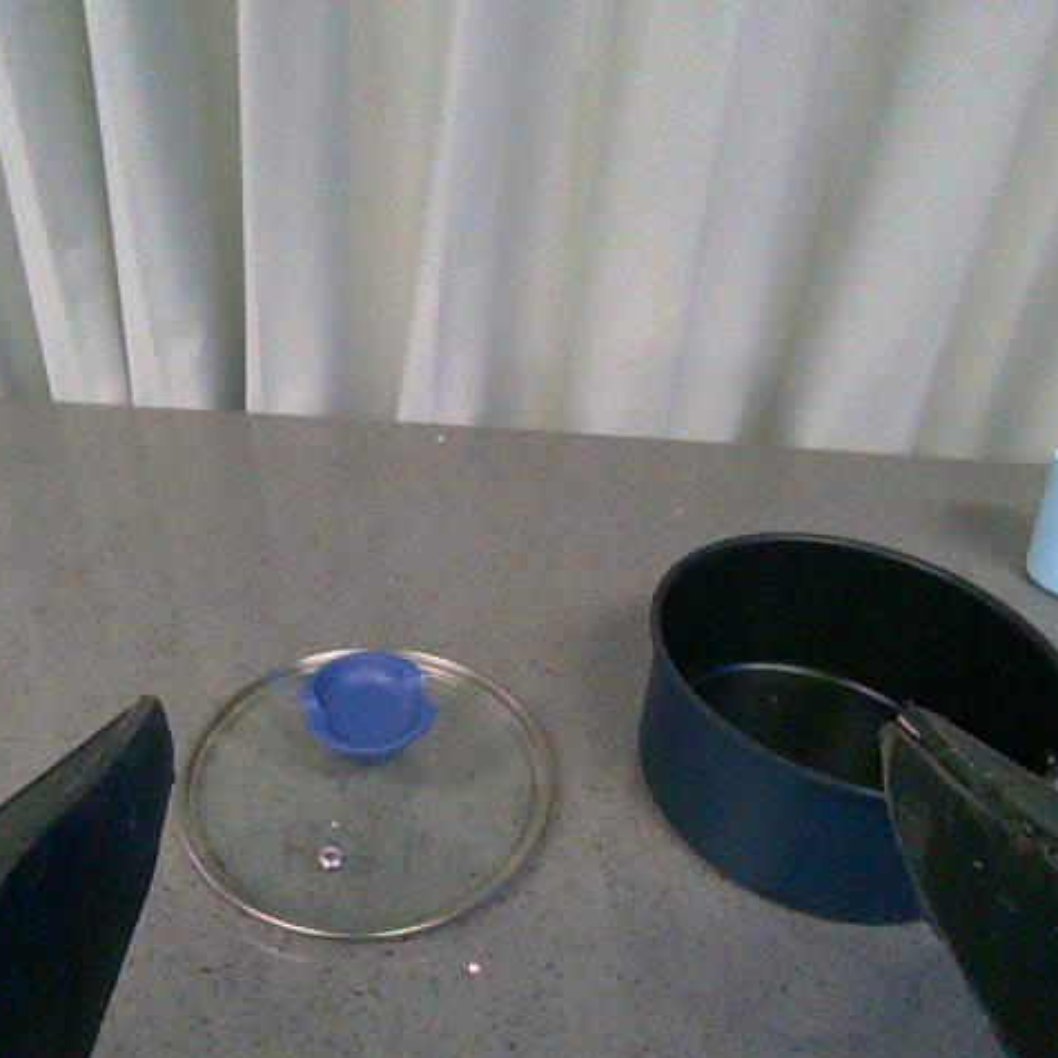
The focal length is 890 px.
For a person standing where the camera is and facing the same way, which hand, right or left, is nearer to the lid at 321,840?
left
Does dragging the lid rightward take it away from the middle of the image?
no
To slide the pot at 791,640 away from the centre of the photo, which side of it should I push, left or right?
left
